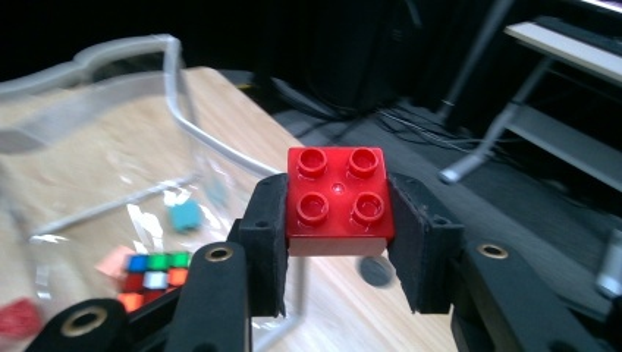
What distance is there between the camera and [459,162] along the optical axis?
5.605ft

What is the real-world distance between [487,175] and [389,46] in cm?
86.8

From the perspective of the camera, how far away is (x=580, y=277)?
4.318 ft

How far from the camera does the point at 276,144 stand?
54.4cm

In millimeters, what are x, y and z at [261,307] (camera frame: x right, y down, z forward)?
(-11, 30, 72)

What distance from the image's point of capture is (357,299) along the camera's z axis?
0.37m

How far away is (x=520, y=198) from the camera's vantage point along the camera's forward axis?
1.63 metres

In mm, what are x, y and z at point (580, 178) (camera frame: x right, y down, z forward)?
(1449, 12, 1705)

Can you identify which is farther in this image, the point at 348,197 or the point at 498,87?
the point at 498,87

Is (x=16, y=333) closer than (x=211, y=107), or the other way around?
(x=16, y=333)

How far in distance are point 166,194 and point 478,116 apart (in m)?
1.89

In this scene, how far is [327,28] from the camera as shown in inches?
59.36

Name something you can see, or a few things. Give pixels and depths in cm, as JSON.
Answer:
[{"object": "red building brick", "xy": [339, 200], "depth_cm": 9.5}]

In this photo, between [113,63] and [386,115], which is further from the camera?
[386,115]

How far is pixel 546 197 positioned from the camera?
1.68 m

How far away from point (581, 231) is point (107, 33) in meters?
2.22

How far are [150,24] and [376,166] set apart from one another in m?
1.42

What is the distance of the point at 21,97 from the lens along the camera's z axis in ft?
0.69
